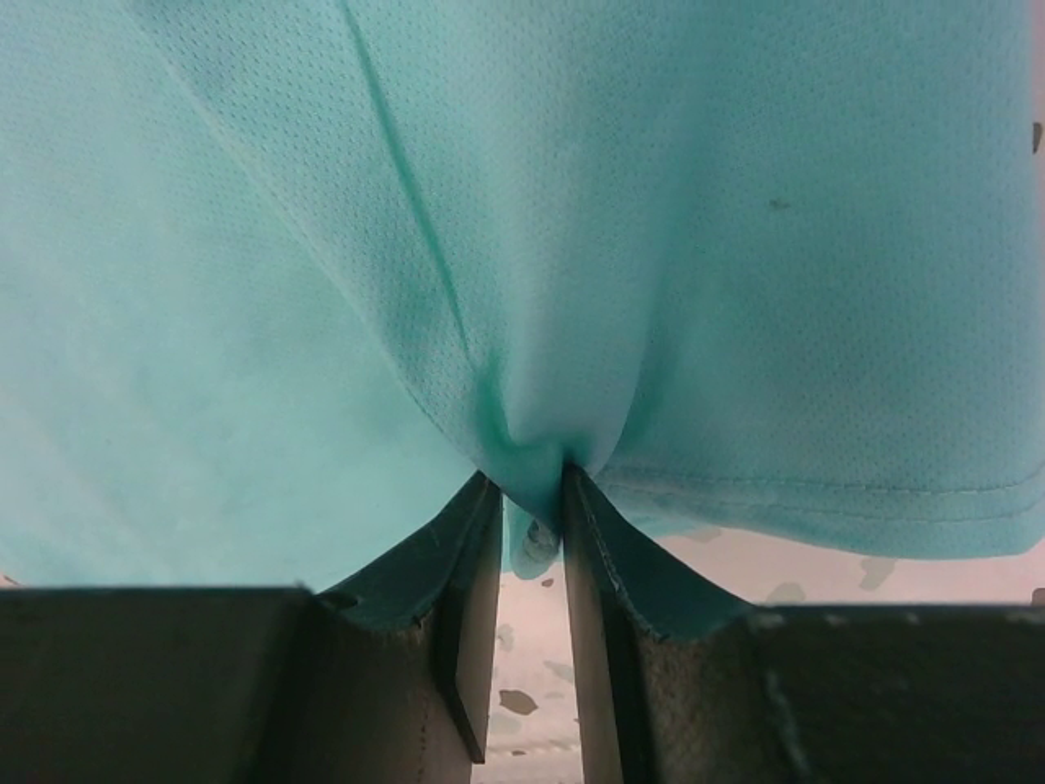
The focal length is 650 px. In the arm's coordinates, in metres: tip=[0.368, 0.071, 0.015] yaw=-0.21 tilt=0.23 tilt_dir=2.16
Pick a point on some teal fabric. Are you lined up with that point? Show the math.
Teal fabric: pixel (338, 257)
Going straight down, the gripper lands at: (529, 479)
Offset right in the image ≈ -0.037 m
Offset up in the image ≈ 0.052 m
Image right, in the arm's axes = (cos(yaw), sin(yaw)) = (cos(-0.21), sin(-0.21)) = (0.978, -0.208)
Image up, in the arm's axes = (-sin(yaw), cos(yaw)) = (0.208, 0.978)
Move = offset right · image right + offset up · image up = -0.037 · (0.978, -0.208) + 0.052 · (0.208, 0.978) = (-0.025, 0.059) m
Goal = tip + move = (0.368, 0.071) + (-0.025, 0.059) = (0.343, 0.130) m
Length of the move = √((-0.025)² + 0.059²) = 0.064 m
Lined up (within 0.02 m)? 0.064 ≥ 0.02, so no
